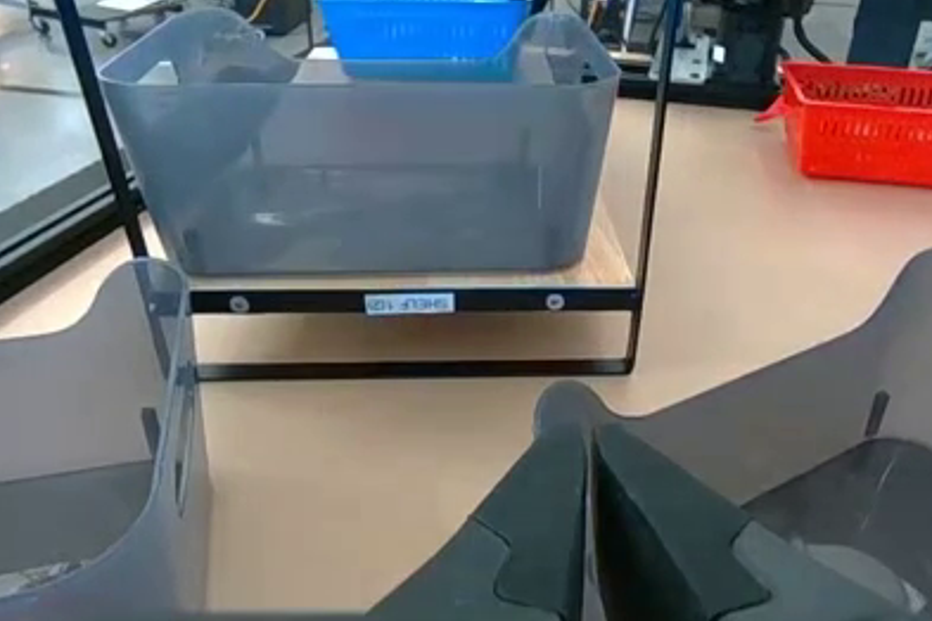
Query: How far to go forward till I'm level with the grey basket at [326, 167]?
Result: Still 19.5 cm.
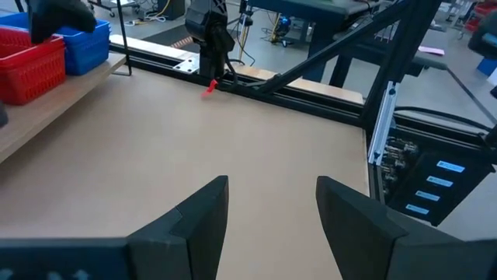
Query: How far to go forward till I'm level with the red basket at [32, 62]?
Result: Still 27.4 cm.
